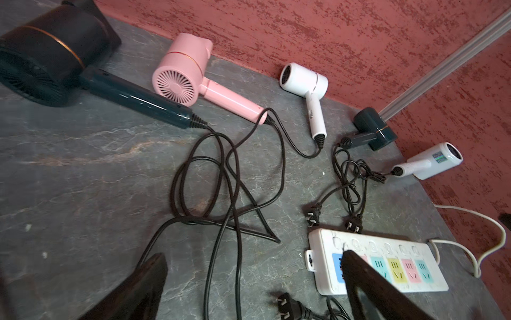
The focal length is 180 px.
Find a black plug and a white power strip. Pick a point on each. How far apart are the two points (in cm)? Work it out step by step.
Black plug: pixel (313, 219), depth ≈ 29.7 cm
White power strip: pixel (403, 261), depth ≈ 32.0 cm
Difference in the image plane ≈ 18.7 cm
Depth difference = 32.0 − 29.7 = 2.3 cm
Total distance = √(difference in the image plane² + depth difference²) = √(18.7² + 2.3²) = 18.8 cm
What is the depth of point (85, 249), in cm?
17.2
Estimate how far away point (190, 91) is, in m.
0.282
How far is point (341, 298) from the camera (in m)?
0.265
